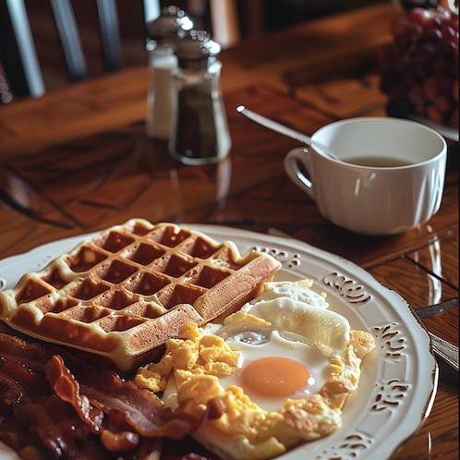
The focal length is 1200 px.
1. the depth at the white coffee cup?
72.7 centimetres.
2. From where the camera stands, is the pepper shaker seen at (198, 102) or the fried egg seen at (264, 372) closer?
The fried egg.
3. What's the z-distance of the waffle from the camera?
70.2 centimetres.
4. Which lies at a shorter distance from the camera: the metal spoon or the surface at (3, 366)?
The surface at (3, 366).
5. Can you see whether the surface at (102, 401) or the surface at (102, 241) is farther from the camera?
The surface at (102, 241).
6. Estimate the distance from the camera to the surface at (308, 264).
70.5 centimetres.
7. What distance is there between the pepper shaker seen at (198, 102) and the fried egg seen at (264, 372)?
27.7 centimetres.
